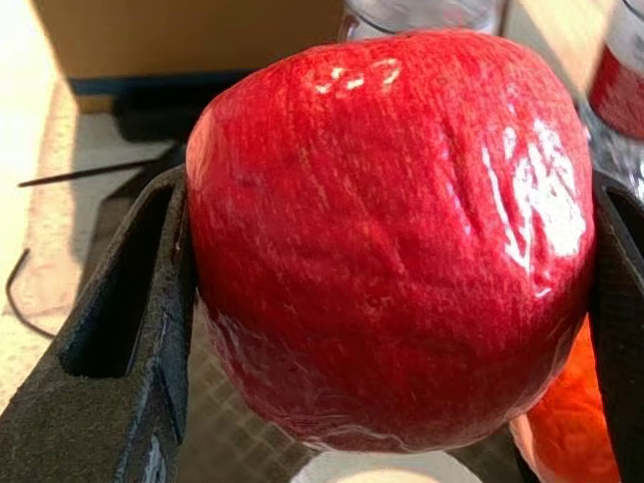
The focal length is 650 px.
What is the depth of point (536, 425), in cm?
24.5
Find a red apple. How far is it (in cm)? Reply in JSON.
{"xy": [391, 235], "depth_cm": 8.3}
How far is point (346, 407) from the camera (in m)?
0.089
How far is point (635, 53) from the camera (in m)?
0.271
